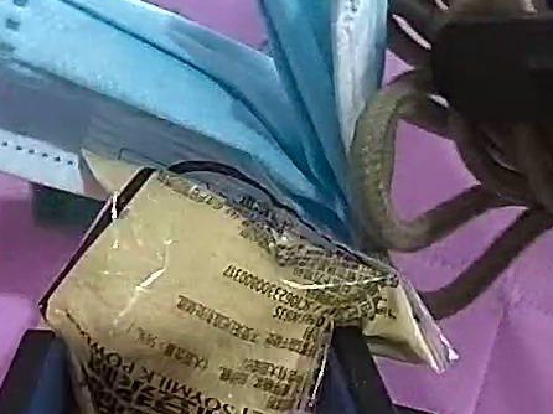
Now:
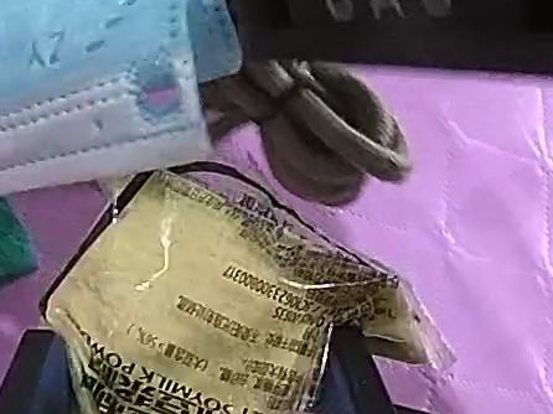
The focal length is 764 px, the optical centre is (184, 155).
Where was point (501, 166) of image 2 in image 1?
out of view
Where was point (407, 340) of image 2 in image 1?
on the gripper
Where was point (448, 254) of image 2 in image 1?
out of view
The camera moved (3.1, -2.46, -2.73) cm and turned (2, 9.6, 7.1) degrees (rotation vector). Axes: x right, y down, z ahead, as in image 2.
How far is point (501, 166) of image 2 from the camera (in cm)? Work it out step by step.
Same point in image 1: out of view, so can't triangulate
Depth by eye: about 35.6 cm
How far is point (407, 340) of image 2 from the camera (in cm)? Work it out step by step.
Same point in image 1: it moves with the camera, so can't triangulate
Depth by eye: about 12.0 cm
